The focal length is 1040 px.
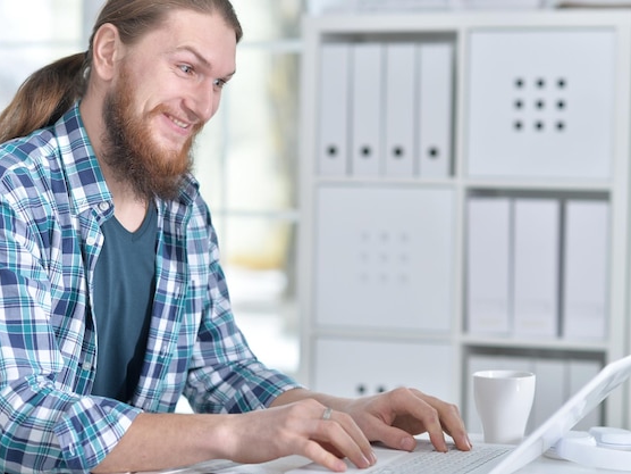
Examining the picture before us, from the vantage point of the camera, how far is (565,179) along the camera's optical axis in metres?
2.73

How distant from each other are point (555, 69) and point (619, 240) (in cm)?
47

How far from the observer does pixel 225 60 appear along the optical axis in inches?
64.0

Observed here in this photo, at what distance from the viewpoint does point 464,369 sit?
9.40 feet

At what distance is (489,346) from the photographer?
2.97 m

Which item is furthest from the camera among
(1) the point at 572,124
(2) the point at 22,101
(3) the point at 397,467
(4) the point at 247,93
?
(4) the point at 247,93

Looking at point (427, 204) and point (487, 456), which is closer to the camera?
point (487, 456)

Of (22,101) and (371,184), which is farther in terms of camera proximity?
(371,184)

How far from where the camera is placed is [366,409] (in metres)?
1.41

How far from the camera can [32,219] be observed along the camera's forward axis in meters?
1.38

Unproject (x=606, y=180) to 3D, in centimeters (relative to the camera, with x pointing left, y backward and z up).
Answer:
(-76, -270, 15)

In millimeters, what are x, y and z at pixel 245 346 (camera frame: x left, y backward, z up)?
(116, -1729, -181)

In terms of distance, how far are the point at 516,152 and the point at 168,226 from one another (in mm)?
1358

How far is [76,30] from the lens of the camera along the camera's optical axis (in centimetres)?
380

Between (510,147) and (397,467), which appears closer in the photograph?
(397,467)

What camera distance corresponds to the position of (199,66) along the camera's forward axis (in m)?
1.60

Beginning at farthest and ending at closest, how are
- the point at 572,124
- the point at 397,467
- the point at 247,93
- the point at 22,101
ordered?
1. the point at 247,93
2. the point at 572,124
3. the point at 22,101
4. the point at 397,467

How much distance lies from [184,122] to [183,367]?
0.39m

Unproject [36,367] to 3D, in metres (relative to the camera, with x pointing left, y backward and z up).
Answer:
(0.34, -1.25, -0.16)

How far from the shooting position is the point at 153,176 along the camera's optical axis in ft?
5.24

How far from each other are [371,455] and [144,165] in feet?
1.94

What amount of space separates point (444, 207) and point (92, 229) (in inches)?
57.7

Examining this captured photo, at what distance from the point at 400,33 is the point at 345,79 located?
14.3 inches
